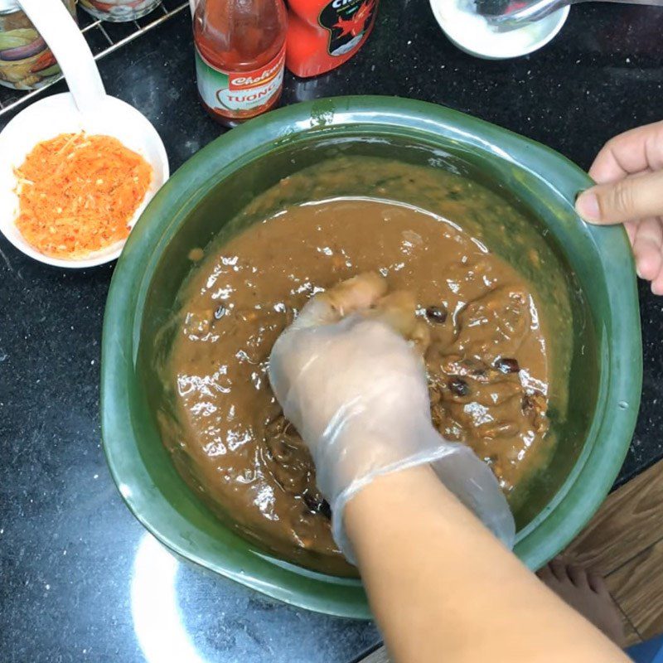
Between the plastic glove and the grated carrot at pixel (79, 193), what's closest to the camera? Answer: plastic glove
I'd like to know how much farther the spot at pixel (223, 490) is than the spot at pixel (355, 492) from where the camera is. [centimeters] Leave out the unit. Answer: 11.7
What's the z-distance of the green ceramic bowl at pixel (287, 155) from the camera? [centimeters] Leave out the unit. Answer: 78.3
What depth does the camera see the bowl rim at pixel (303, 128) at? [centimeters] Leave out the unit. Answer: 76.4
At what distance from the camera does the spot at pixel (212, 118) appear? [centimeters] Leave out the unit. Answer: 90.2
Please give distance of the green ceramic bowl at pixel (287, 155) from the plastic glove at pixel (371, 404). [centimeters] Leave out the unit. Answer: 18.4
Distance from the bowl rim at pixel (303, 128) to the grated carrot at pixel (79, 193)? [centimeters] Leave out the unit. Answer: 19.5
